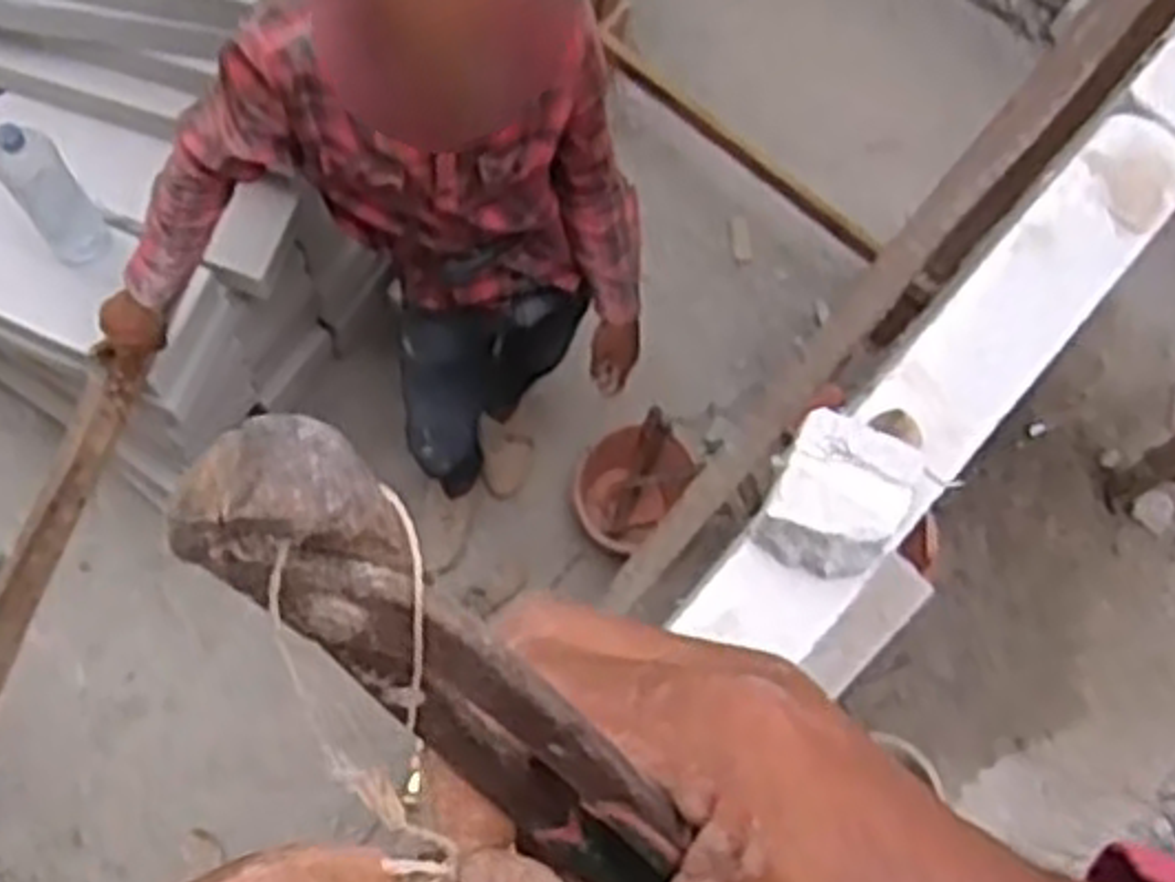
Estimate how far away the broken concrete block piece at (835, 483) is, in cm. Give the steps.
Edges: (884, 428), (811, 575)
Real size: about 9.9 cm
Size in the image = sqrt((884 - 811)^2 + (575 - 428)^2) = 164 px
Focal length: about 1350 px
Depth = focal length * real size / size in the image = 1350 * 9.9 / 164 = 81.5 cm
